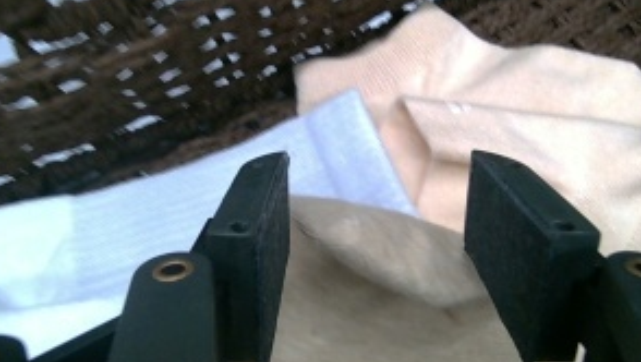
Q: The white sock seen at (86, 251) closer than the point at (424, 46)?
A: yes
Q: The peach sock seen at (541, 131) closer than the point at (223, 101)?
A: yes
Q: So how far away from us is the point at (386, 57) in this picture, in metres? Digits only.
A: 0.168
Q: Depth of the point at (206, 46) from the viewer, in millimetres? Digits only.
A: 147
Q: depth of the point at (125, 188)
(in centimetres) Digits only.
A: 15.3
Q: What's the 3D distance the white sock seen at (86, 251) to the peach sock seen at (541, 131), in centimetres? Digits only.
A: 14.3
